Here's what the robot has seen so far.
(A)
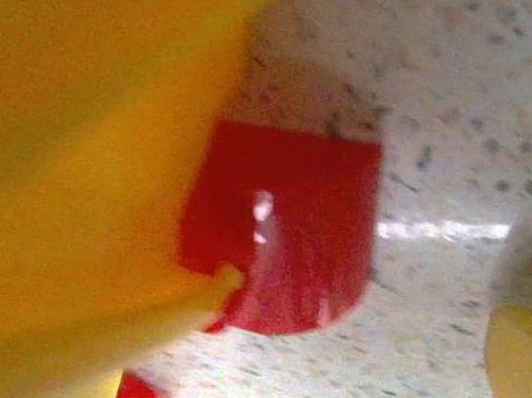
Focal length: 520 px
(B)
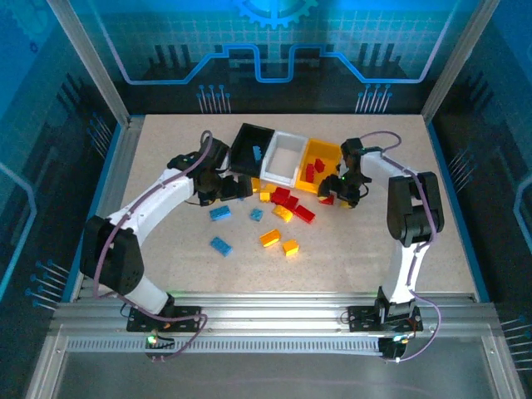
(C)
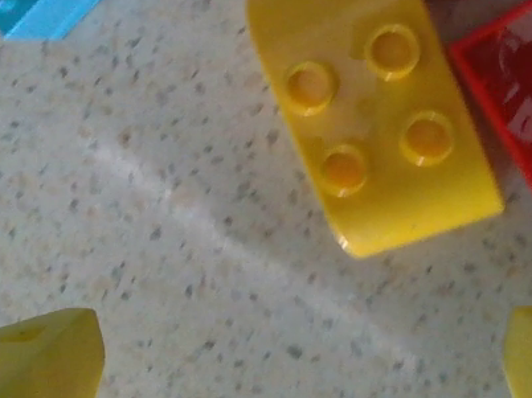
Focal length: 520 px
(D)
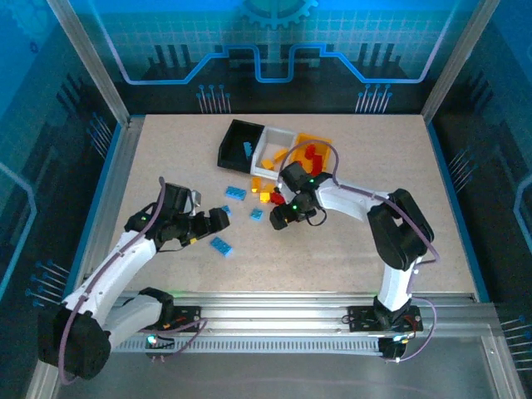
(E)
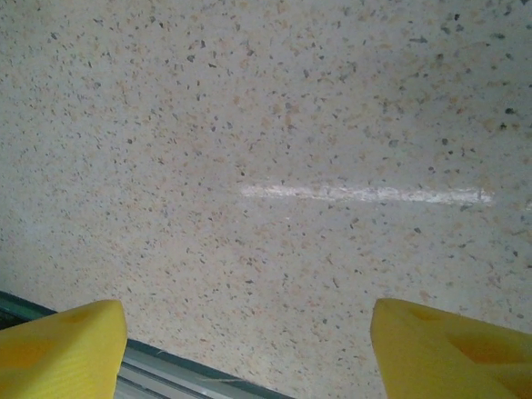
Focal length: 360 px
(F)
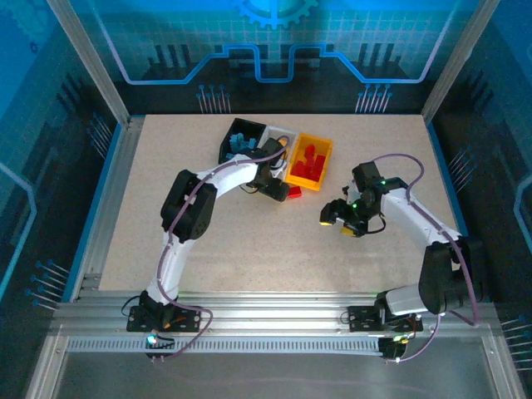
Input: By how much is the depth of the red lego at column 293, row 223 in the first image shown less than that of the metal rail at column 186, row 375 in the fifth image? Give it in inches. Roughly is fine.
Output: 9
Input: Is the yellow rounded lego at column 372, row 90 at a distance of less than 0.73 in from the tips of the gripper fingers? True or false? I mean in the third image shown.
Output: False.
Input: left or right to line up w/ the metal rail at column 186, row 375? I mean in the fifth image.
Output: left
